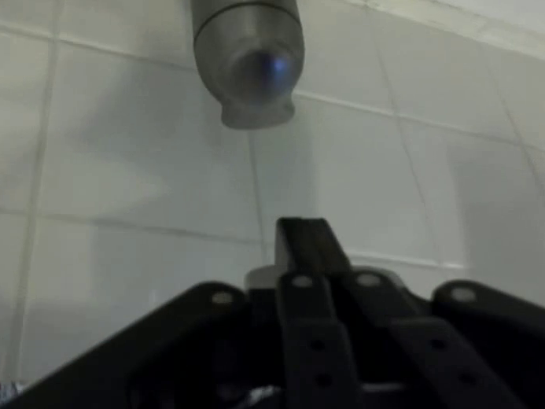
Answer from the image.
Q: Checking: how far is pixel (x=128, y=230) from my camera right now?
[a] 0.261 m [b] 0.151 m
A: [a]
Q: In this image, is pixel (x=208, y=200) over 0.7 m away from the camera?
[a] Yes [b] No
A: [b]
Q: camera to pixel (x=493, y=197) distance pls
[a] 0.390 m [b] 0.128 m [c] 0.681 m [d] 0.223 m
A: [a]
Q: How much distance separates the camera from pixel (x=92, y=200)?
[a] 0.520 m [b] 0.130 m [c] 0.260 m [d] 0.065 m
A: [c]
